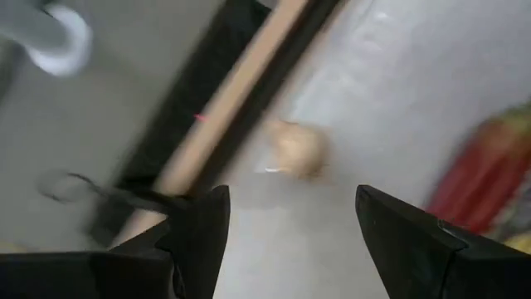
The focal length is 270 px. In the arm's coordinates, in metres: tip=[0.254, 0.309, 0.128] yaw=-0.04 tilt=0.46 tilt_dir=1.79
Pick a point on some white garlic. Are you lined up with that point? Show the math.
White garlic: pixel (298, 148)
Spot straight below the gripper: (298, 188)
Gap right in the image: about 0.001 m
Gap up in the image: about 0.029 m
Image right, in the arm's axes = (cos(yaw), sin(yaw)) = (cos(-0.04), sin(-0.04)) = (0.999, -0.040)
Image up, in the arm's axes = (-sin(yaw), cos(yaw)) = (0.040, 0.999)
Move = gap right * image right + gap up * image up = 0.001 * (0.999, -0.040) + 0.029 * (0.040, 0.999) = (0.002, 0.029) m
New position = tip + move = (0.254, 0.309) + (0.002, 0.029) = (0.256, 0.338) m
Distance to move = sqrt(0.002^2 + 0.029^2) = 0.029 m
Lined up (within 0.02 m)? 0.029 >= 0.02, so no
